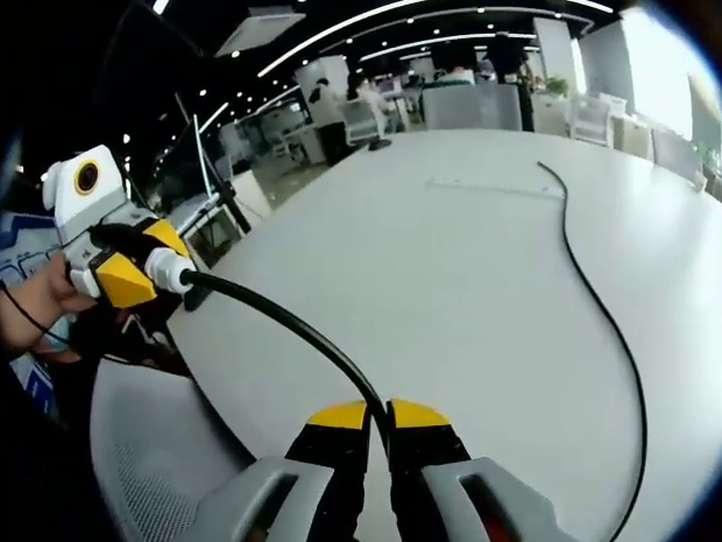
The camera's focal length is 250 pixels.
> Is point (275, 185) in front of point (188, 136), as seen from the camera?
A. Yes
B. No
B
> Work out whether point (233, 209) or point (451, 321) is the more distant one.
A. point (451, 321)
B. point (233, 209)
B
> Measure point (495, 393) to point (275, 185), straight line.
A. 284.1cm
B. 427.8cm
B
